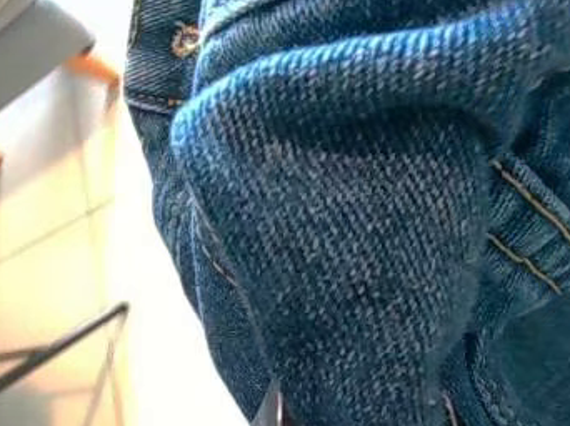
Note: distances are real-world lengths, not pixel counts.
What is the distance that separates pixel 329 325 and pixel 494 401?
0.051m

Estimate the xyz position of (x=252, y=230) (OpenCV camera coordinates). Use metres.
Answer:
(-0.003, 0.002, 0.066)

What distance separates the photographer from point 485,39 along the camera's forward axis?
0.207 ft

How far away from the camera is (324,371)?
62 millimetres

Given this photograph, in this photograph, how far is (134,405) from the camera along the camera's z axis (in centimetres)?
107.1

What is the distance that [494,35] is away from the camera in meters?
0.063

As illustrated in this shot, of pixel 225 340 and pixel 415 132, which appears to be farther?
pixel 225 340

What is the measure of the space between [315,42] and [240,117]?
1.2cm

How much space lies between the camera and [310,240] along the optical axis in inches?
2.52

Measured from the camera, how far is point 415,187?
6.3 centimetres

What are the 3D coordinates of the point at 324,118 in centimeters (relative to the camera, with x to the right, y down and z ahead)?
(0.4, -0.9, 6.4)

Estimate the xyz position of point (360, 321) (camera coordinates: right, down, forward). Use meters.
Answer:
(0.007, 0.010, 0.061)

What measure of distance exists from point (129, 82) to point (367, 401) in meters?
0.092

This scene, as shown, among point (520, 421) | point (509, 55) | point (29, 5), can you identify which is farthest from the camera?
point (29, 5)

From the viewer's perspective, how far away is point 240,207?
67 mm

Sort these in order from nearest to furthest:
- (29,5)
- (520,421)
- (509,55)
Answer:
(509,55) < (520,421) < (29,5)

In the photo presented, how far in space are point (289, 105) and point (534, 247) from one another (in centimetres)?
4.8

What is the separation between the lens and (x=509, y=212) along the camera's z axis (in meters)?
0.091

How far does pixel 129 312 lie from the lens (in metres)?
1.125

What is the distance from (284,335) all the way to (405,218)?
0.053ft

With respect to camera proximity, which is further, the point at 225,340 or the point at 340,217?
the point at 225,340

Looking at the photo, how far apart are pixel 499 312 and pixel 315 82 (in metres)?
0.051

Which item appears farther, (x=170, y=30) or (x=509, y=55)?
(x=170, y=30)
